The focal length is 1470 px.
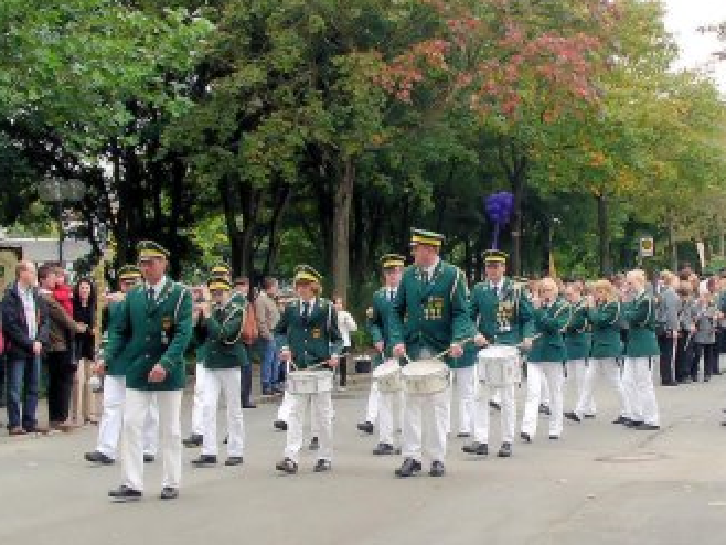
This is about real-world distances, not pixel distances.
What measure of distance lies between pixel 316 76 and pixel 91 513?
18.3 m

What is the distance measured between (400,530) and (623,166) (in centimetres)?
3705

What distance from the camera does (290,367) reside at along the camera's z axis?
1544 cm

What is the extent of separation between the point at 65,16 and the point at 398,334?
1160 centimetres

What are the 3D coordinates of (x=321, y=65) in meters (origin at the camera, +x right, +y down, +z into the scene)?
(-0.83, -4.13, 29.38)

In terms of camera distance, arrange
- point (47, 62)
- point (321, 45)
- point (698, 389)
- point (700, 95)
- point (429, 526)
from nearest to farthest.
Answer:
point (429, 526) < point (47, 62) < point (698, 389) < point (321, 45) < point (700, 95)

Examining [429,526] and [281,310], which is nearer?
[429,526]

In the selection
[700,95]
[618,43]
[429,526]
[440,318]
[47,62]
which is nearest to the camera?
[429,526]

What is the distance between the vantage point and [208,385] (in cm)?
1509

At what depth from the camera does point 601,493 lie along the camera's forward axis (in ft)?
39.4

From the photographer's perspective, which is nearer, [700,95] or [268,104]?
[268,104]

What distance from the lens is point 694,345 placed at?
1054 inches

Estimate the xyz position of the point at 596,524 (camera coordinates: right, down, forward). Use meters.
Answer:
(1.66, 1.79, 10.44)

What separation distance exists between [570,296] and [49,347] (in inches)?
262

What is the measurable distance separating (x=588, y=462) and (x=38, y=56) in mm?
10330

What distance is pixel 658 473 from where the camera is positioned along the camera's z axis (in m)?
13.2

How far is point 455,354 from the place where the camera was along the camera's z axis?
1359 cm

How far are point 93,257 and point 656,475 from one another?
25.3 meters

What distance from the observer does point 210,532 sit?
10.6 metres

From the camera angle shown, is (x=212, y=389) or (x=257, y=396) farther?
(x=257, y=396)

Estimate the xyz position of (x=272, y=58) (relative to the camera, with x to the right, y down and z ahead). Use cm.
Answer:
(-171, -407, 2809)

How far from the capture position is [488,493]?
12.3 meters

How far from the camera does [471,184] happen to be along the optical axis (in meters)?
46.7
